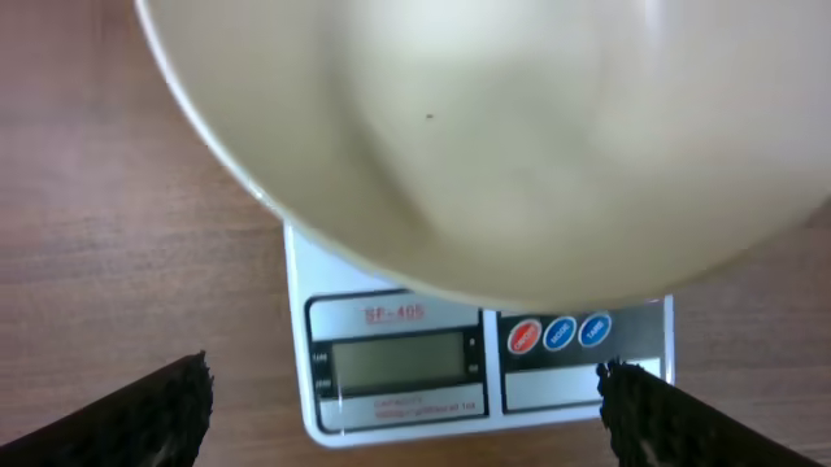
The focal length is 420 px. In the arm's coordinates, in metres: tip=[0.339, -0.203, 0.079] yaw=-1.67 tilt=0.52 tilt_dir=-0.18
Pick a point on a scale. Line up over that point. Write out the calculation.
Scale: at (425, 367)
Spot straight below the gripper: (406, 332)
Offset right in the picture ≈ 0.007 m
Offset up in the picture ≈ -0.013 m
Picture right, in the arm's axes = (cos(yaw), sin(yaw)) = (cos(-1.67), sin(-1.67)) = (-0.099, -0.995)
Picture up, in the arm's axes = (-sin(yaw), cos(yaw)) = (0.995, -0.099)
Move = offset right × picture right + offset up × picture up = 0.007 × (-0.099, -0.995) + (-0.013) × (0.995, -0.099) = (-0.014, -0.006) m
Goal = tip + move = (0.339, -0.203) + (-0.014, -0.006) = (0.325, -0.209) m
Length of the move = √((-0.014)² + (-0.006)²) = 0.015 m
Lined up already (within 0.02 m)? 0.015 < 0.02, so yes
